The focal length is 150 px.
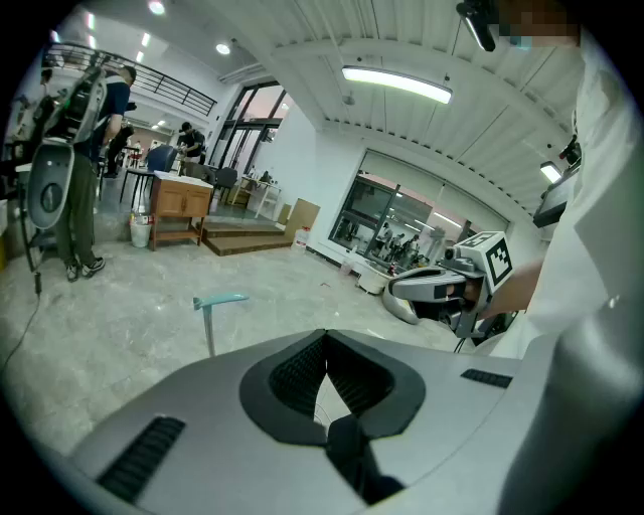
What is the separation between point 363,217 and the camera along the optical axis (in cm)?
312.9

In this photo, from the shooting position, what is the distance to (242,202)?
3.38 metres

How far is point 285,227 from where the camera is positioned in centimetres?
340.5

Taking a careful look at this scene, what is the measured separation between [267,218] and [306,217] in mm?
901

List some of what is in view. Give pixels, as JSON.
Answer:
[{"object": "wooden desk", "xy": [179, 206]}]

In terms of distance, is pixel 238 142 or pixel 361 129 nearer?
pixel 361 129

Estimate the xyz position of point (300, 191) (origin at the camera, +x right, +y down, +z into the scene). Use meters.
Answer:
(-0.525, -1.488, 3.272)

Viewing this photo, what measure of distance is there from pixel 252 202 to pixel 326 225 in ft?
6.53

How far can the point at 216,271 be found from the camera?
1355 mm

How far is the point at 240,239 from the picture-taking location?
2.07m

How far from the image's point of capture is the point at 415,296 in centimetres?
18.8

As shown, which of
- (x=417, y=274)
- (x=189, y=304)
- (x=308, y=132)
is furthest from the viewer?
(x=308, y=132)

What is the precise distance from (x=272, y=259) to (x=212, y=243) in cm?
83.8

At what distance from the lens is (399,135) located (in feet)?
7.40

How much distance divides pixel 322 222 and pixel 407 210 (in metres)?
1.80

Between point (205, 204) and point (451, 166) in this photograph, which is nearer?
point (205, 204)

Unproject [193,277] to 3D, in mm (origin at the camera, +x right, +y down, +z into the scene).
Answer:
(-1159, 180, 1110)

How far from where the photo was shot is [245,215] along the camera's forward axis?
9.045ft
